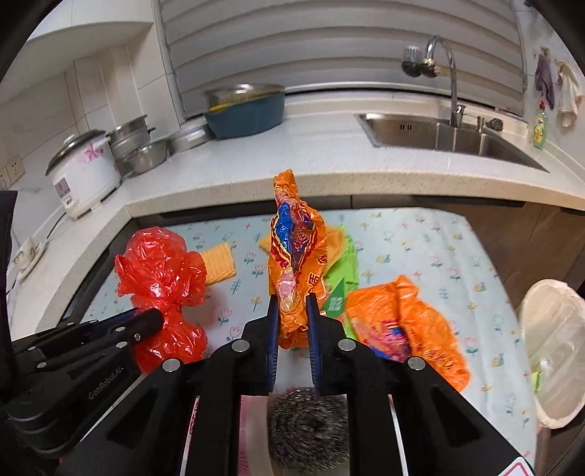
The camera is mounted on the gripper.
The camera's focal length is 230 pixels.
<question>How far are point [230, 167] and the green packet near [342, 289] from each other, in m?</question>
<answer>0.334 meters.</answer>
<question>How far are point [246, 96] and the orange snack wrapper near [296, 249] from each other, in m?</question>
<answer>0.590 meters.</answer>
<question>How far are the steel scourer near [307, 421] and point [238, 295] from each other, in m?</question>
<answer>0.179 meters.</answer>
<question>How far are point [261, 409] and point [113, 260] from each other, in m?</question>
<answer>0.463 meters.</answer>
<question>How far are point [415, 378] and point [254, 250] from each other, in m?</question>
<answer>0.292 meters.</answer>
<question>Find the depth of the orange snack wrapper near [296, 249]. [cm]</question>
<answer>12.7 centimeters.</answer>
